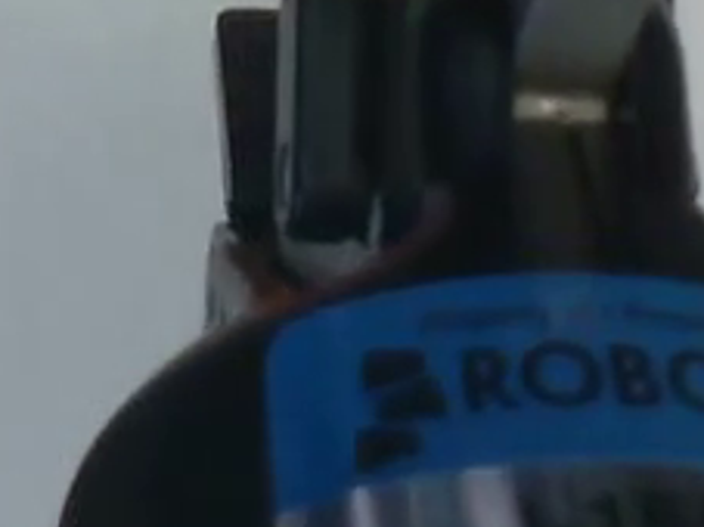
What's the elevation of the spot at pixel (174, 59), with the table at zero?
~0 centimeters.
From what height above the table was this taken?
~54 centimeters.
